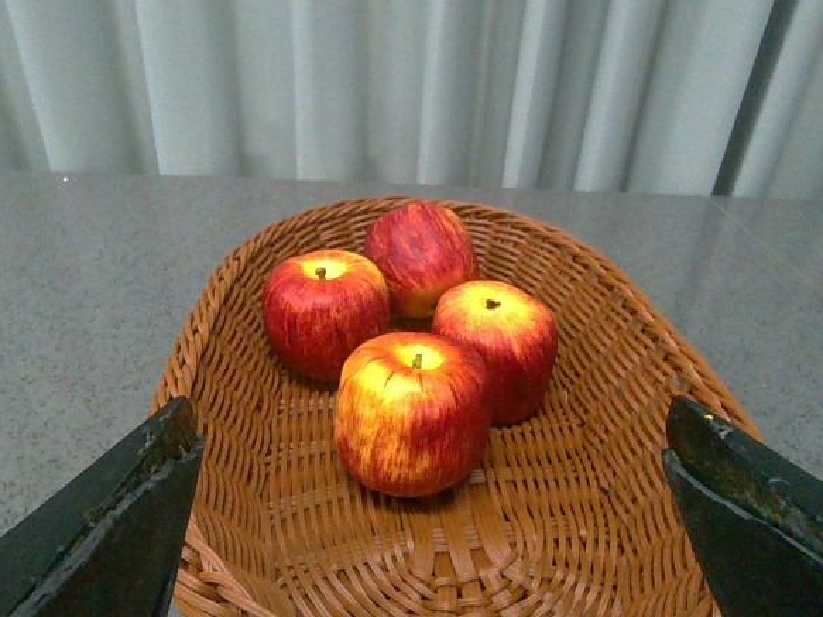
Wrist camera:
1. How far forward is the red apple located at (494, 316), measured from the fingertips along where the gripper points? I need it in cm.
15.8 cm
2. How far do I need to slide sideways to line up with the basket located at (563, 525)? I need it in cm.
right: 7.5 cm
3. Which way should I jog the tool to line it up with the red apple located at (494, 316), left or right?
right
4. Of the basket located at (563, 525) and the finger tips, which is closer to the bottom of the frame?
the basket located at (563, 525)
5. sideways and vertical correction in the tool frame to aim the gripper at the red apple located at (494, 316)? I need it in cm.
right: 5.3 cm, down: 8.4 cm
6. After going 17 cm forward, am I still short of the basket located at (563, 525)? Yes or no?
no
